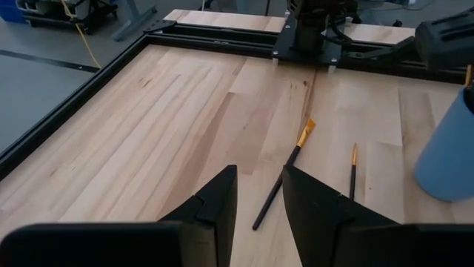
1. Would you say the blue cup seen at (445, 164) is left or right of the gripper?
right
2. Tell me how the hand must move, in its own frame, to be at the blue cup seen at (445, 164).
right: 7.8 inches, down: 2.1 inches and forward: 4.7 inches
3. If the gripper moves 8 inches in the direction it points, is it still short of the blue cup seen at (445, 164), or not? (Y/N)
N
